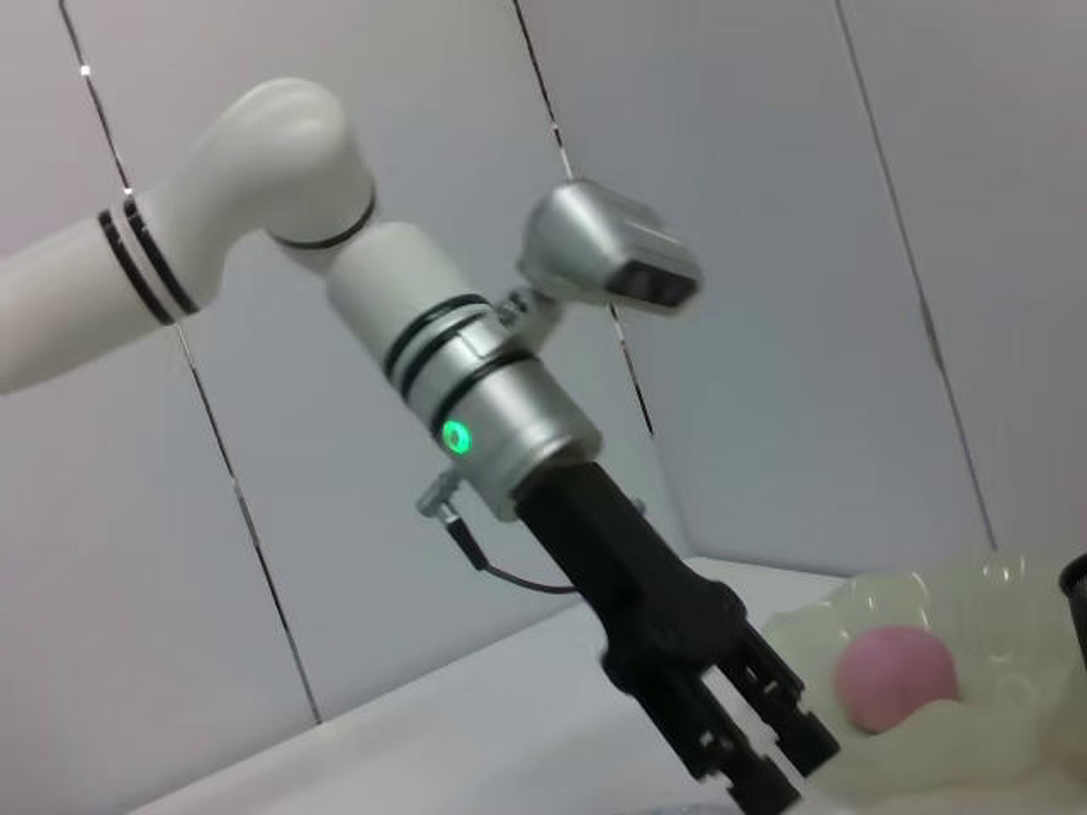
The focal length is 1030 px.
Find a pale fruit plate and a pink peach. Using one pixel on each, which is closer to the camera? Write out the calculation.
Pale fruit plate: at (1001, 595), depth ≈ 63.0 cm
Pink peach: at (895, 671), depth ≈ 55.3 cm
Depths: 55.3 < 63.0
Closer: pink peach
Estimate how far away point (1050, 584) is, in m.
0.602
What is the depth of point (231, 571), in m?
0.908
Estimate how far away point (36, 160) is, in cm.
85.6
